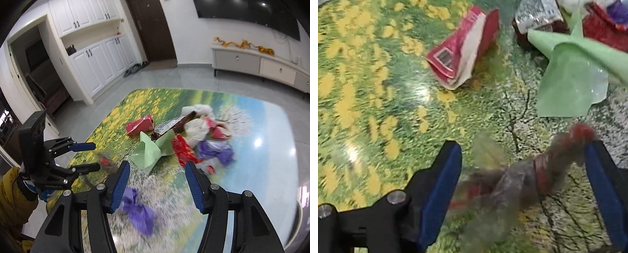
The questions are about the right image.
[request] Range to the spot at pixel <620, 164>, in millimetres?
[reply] About 165 mm
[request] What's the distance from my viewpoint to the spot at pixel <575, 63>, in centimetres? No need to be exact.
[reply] About 18 cm
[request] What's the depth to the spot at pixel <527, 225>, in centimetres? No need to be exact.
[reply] About 15 cm
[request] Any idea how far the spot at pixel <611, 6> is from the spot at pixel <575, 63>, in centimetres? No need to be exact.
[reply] About 11 cm
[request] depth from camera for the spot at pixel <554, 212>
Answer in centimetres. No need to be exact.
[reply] About 16 cm
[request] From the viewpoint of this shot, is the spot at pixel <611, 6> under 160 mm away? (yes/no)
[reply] No
